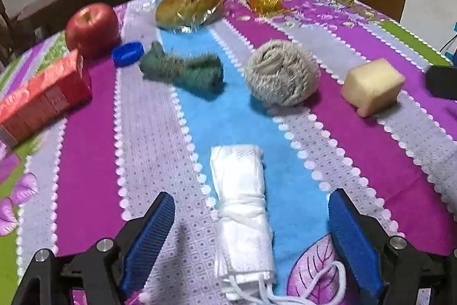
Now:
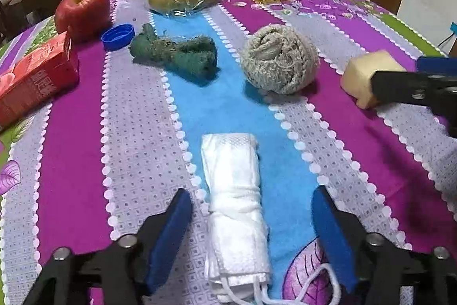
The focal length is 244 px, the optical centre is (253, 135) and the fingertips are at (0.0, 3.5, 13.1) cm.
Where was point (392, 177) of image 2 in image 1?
[391, 181]
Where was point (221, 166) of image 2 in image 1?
[228, 175]
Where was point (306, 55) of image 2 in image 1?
[306, 68]
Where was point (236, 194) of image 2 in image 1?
[243, 200]
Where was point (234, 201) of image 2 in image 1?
[241, 207]
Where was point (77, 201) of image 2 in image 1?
[93, 210]
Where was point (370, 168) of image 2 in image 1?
[370, 173]
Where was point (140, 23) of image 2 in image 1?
[149, 41]
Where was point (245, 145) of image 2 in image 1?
[250, 156]
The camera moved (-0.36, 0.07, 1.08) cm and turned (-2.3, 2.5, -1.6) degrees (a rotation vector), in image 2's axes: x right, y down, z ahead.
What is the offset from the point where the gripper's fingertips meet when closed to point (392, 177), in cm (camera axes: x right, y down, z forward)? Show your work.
In image 1: (391, 181)
Lens distortion: significant, but it mostly cancels in the depth
With the camera's turn undone = (391, 181) rotated by (2.3, -2.5, 1.6) degrees = (375, 174)
Parallax in x = 375 - 392 = -17 px
Pixels from centre = 375 - 253 = 122 px
Depth = (focal length * move right - pixels from centre * move ahead) / parallax = (244 * (-0.36) - 122 * 1.08) / (-17) = (-87.84 - 131.76) / (-17) = -219.6 / (-17) = 12.9 cm
Right of the camera: about 8.4 cm
Down from the camera: about 2.5 cm
From the fingertips = (right, down, depth) - fingertips = (8.4, 2.5, 12.9) - (0.0, 3.5, 13.1) = (8.4, -1.0, -0.2) cm
If I closed now, would that point be between the fingertips? no
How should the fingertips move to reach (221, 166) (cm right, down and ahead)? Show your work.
In image 1: (228, 175)
Lens distortion: small
With the camera's turn undone = (228, 175) rotated by (2.3, -2.5, 1.6) degrees = (216, 164)
Parallax in x = 216 - 221 = -5 px, too small to triangulate
Estimated depth: about 12.6 cm
Right of the camera = (x - centre x) * depth / focal length = (221 - 253) * 12.6 / 244 = -1.7 cm
Down from the camera = (y - centre y) * depth / focal length = (166 - 135) * 12.6 / 244 = 1.6 cm
From the fingertips = (right, down, depth) - fingertips = (-1.7, 1.6, 12.6) - (0.0, 3.5, 13.1) = (-1.7, -1.9, -0.5) cm
If I closed now, would that point be between the fingertips? no
